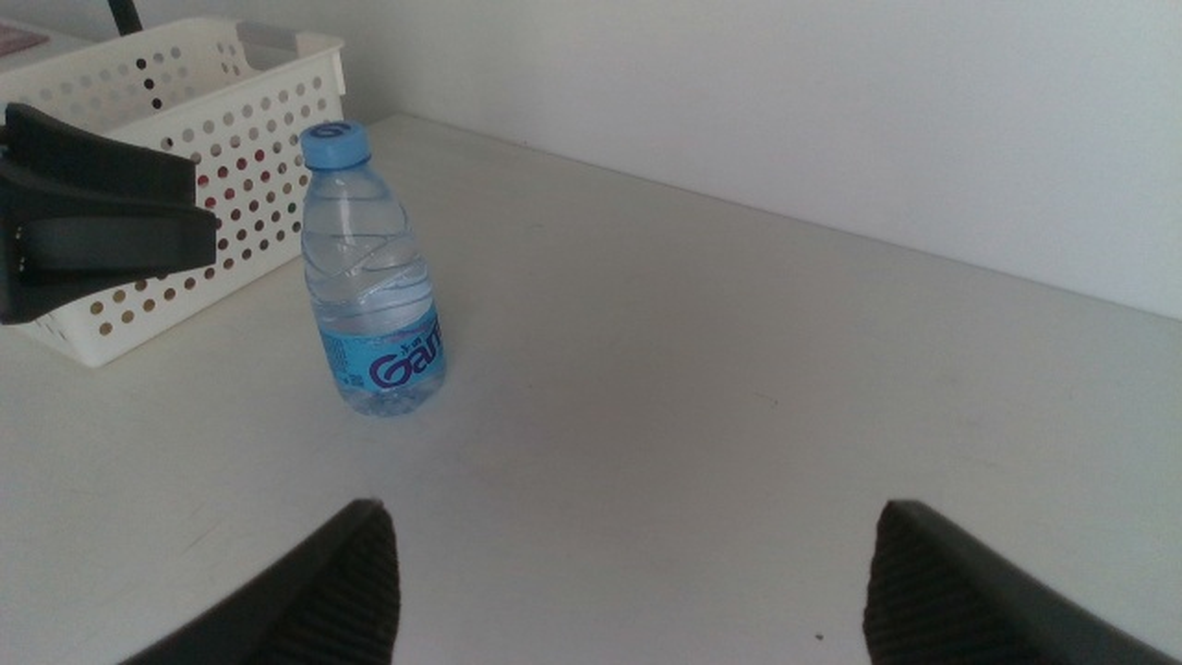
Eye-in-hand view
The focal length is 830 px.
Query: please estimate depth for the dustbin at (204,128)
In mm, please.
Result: About 533 millimetres
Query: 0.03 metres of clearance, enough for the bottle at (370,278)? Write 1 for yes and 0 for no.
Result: 0
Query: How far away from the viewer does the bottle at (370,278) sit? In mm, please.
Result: About 433 millimetres
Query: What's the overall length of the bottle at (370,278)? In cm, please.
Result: About 16.5 centimetres
